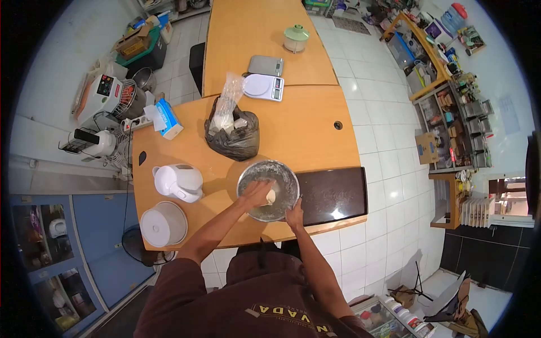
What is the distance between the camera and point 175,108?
768 millimetres

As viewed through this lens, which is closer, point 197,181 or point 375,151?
point 197,181

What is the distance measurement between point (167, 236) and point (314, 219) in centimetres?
64.1

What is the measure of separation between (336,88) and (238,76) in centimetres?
49.9

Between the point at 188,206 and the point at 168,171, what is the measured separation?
256mm

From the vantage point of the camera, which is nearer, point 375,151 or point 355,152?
point 355,152

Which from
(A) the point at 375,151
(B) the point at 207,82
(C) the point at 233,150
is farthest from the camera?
(A) the point at 375,151

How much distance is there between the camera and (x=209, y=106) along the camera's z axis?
2.543ft

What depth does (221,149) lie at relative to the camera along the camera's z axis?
2.205 feet

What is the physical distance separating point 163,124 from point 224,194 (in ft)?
1.399

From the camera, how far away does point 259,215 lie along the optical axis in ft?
2.279

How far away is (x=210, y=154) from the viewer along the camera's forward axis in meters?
0.739

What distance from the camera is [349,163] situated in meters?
0.790

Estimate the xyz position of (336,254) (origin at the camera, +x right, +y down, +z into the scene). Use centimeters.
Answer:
(58.8, 75.2, 144.9)

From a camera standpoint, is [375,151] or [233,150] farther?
[375,151]

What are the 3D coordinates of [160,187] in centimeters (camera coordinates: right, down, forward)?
(-39.9, 4.3, 51.5)

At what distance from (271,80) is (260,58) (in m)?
0.176

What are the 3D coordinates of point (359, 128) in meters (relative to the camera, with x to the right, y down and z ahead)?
(0.874, -0.485, 1.582)

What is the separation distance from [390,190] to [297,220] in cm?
147.1

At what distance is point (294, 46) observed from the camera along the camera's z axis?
74.3 cm

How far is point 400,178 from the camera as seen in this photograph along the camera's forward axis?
5.035ft

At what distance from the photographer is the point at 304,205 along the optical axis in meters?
0.755

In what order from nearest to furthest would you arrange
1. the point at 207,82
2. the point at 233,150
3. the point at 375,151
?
the point at 233,150
the point at 207,82
the point at 375,151
